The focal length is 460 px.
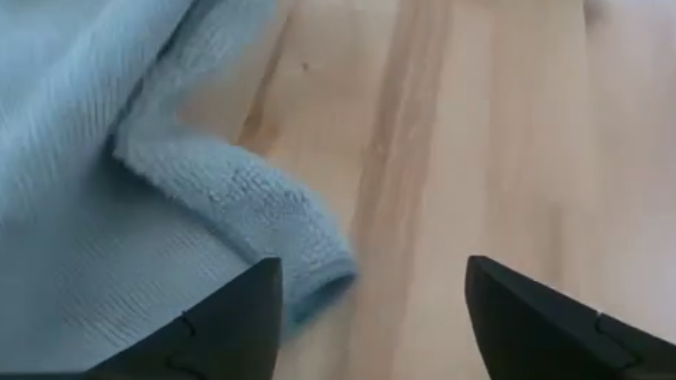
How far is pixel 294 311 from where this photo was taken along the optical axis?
0.459 ft

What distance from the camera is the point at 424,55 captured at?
0.205 m

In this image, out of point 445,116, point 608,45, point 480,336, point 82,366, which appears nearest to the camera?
point 480,336

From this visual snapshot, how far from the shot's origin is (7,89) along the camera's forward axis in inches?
6.29

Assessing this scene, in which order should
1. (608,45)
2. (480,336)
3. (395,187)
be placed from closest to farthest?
1. (480,336)
2. (395,187)
3. (608,45)

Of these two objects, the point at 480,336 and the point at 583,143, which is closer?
the point at 480,336

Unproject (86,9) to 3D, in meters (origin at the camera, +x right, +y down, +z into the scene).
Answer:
(-0.101, -0.073, 0.184)

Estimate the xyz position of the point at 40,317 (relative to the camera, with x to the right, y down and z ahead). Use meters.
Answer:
(-0.080, 0.034, 0.120)

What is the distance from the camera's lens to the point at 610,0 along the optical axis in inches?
9.72

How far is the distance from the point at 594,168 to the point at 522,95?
43 mm

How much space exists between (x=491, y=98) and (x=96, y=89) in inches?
5.96

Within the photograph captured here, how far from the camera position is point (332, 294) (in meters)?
0.144

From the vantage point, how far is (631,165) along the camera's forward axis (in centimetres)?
18.8

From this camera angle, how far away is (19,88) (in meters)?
0.161

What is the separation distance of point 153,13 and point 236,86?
0.059 m

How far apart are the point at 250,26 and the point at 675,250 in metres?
0.172

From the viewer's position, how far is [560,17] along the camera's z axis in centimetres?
23.3

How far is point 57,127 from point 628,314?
18.3cm

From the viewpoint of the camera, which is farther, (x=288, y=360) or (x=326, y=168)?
(x=326, y=168)

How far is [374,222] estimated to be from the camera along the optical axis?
15.9 centimetres

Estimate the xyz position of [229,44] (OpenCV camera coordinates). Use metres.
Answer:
(-0.033, -0.044, 0.140)

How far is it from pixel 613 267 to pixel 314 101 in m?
0.127

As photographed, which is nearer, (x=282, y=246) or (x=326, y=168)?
(x=282, y=246)
